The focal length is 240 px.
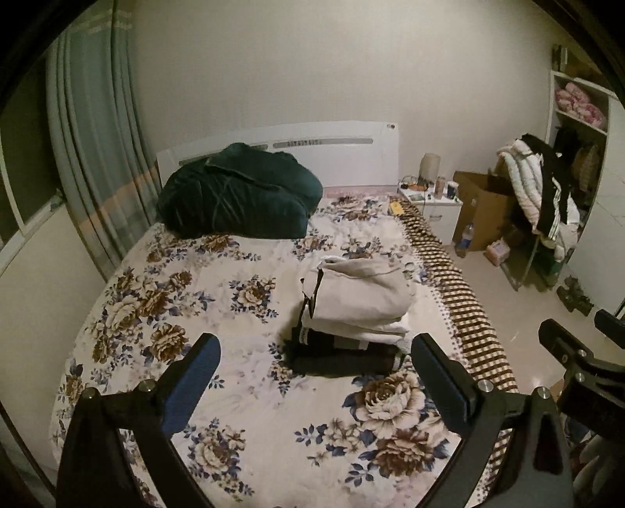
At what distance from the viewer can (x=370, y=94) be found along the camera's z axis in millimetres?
1284

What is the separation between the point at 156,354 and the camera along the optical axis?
0.622 meters

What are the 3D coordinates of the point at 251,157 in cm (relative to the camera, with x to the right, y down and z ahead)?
(-35.0, -56.8, 122.3)

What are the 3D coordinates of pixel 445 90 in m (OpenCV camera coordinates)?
(0.957, -1.227, 1.218)

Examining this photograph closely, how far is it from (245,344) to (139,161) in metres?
1.604

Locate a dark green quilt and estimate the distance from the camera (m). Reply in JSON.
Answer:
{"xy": [238, 195], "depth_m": 1.101}

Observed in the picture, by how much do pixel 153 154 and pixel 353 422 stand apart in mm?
2036

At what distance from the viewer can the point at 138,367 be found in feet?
1.877

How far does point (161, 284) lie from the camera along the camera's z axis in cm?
88.3

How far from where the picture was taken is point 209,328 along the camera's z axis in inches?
28.48

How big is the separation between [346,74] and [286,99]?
0.430 meters

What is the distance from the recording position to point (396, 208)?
4.335 feet

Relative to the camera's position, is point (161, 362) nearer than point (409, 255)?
Yes

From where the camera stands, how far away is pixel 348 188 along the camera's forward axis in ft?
5.167

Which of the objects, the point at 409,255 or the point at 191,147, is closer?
the point at 409,255

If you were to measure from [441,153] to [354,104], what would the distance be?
772 mm

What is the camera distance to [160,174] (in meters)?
1.503

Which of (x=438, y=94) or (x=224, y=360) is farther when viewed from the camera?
(x=438, y=94)
